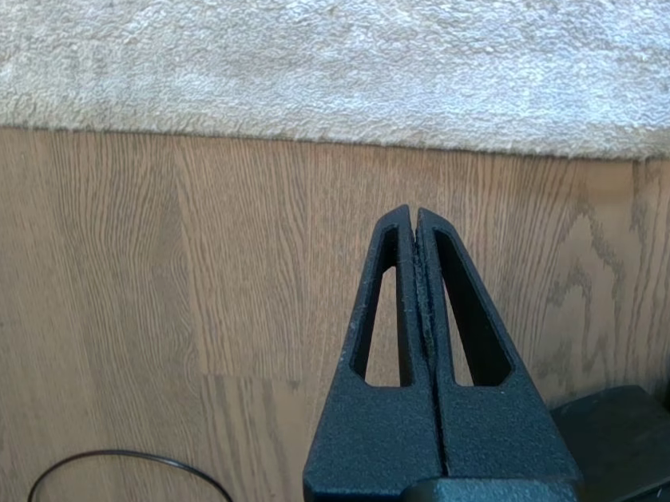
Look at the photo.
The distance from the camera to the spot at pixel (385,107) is 18.0 inches.
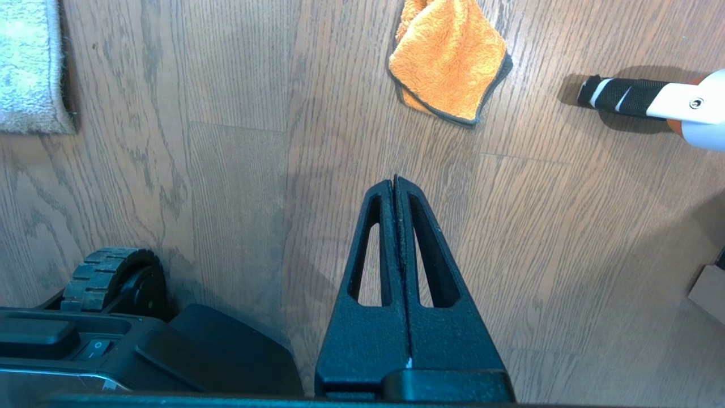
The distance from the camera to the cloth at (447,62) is 15.5 inches.
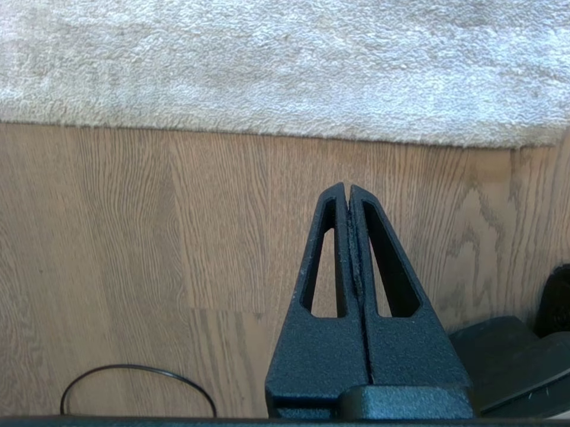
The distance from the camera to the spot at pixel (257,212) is 21.0 inches.
